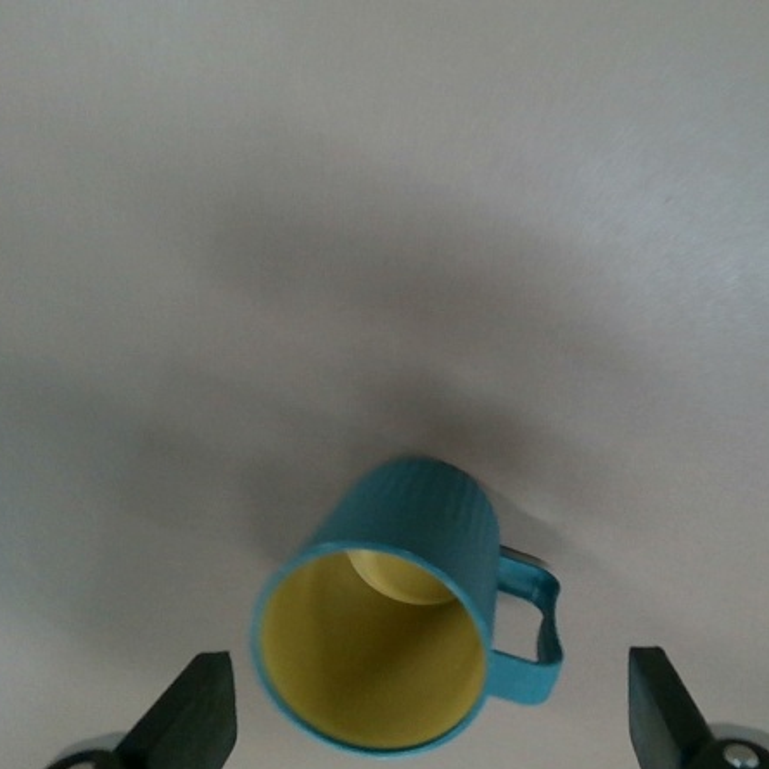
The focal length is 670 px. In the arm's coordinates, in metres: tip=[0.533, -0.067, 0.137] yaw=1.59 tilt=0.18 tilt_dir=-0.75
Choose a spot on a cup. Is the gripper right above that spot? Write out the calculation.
Cup: pixel (374, 622)
Where the gripper would land: (463, 556)
Gap right in the image ≈ -0.047 m
Gap up in the image ≈ -0.061 m
Image right, in the arm's axes = (cos(yaw), sin(yaw)) = (cos(1.59), sin(1.59)) = (-0.019, 1.000)
Image up, in the arm's axes = (-sin(yaw), cos(yaw)) = (-1.000, -0.019)
Move = gap right × image right + gap up × image up = -0.047 × (-0.019, 1.000) + (-0.061) × (-1.000, -0.019) = (0.062, -0.046) m
New position = tip + move = (0.533, -0.067) + (0.062, -0.046) = (0.595, -0.113) m
Length of the move = √(0.062² + (-0.046)²) = 0.077 m
Lined up (within 0.02 m)? 0.077 ≥ 0.02, so no
